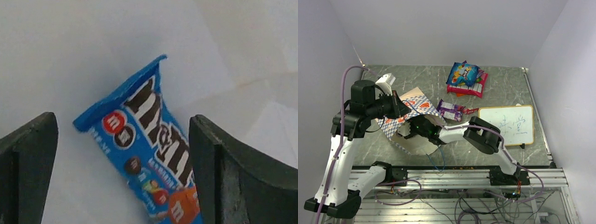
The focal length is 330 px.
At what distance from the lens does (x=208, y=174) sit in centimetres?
11.6

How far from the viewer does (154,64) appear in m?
0.19

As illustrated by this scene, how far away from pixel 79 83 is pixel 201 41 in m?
0.13

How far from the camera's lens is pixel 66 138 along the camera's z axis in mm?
173

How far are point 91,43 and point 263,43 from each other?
0.21 m

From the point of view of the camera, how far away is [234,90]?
0.32 meters

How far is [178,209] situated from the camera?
0.710 ft

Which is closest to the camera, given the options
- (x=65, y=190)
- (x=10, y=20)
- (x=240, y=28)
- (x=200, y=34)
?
(x=10, y=20)

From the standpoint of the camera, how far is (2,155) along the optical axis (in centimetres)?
9.2

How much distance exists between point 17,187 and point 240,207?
64mm

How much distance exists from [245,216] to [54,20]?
132mm

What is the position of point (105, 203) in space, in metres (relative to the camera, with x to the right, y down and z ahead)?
(-0.025, 0.053, 0.195)

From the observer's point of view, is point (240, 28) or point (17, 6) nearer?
point (17, 6)

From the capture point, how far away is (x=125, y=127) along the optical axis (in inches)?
7.22

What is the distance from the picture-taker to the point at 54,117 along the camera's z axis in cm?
14.3

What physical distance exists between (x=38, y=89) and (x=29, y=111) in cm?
1.2

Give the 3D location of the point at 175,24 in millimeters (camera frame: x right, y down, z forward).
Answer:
(20, -67, 247)

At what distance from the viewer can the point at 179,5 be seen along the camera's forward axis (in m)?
0.25

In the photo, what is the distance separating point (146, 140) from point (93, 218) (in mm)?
52

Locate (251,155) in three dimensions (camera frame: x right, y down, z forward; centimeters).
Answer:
(2.9, 1.2, 9.7)

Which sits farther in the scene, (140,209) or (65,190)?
(140,209)

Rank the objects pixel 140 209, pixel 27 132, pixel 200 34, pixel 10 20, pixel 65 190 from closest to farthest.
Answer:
pixel 27 132
pixel 10 20
pixel 65 190
pixel 140 209
pixel 200 34

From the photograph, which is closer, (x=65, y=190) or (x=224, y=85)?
(x=65, y=190)
